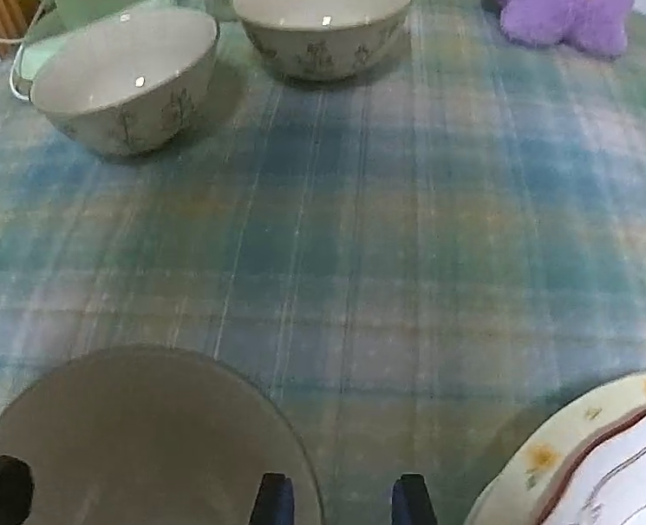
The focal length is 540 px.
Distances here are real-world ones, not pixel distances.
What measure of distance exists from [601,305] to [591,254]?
0.034m

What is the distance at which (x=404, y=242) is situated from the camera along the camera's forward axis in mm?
286

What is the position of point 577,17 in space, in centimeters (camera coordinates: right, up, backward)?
(20.9, 21.7, -38.5)

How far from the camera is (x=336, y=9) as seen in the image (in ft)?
1.245

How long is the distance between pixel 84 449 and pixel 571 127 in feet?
1.167

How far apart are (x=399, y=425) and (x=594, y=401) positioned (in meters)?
0.086

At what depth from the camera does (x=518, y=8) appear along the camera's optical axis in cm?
40.1

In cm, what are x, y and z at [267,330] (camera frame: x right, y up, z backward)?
(-2.7, -3.3, -25.8)

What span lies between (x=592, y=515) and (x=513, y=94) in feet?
1.012

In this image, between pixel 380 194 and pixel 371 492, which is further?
pixel 380 194

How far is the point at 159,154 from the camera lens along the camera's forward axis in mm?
346

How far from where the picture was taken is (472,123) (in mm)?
348

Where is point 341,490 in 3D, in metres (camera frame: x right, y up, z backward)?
(0.007, -0.094, -0.208)

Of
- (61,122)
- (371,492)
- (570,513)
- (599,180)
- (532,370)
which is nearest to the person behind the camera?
(570,513)

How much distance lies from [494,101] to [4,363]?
360 mm

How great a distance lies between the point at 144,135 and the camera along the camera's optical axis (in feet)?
0.998

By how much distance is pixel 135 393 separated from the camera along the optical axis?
0.171m

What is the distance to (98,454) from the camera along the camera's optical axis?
6.59 inches

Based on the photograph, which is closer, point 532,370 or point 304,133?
point 532,370

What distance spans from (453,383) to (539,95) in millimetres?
251

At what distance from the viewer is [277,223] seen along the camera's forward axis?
29.9 cm

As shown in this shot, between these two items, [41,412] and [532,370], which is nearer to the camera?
[41,412]

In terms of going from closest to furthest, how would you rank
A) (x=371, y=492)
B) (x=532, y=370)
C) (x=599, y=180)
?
1. (x=371, y=492)
2. (x=532, y=370)
3. (x=599, y=180)
